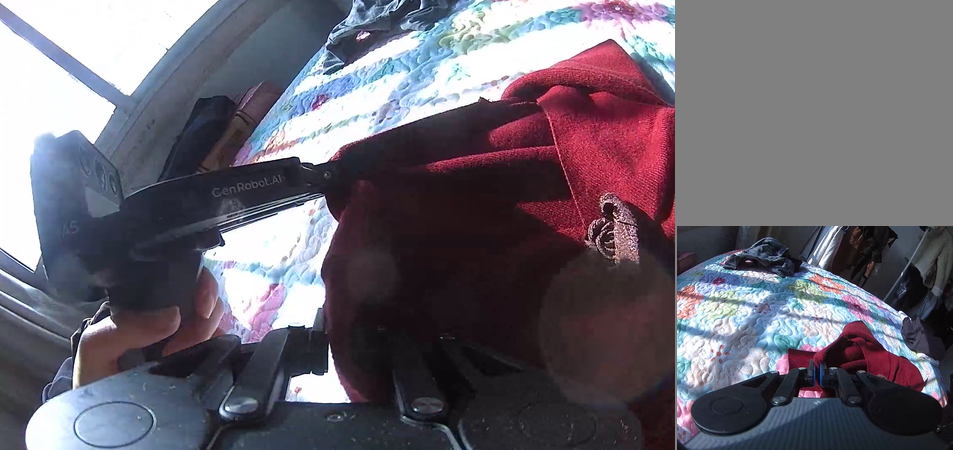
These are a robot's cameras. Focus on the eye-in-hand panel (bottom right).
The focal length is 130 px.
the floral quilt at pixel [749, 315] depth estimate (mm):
270
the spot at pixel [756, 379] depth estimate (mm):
77
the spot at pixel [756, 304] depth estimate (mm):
300
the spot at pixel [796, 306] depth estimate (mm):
371
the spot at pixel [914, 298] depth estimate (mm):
930
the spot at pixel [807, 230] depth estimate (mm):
896
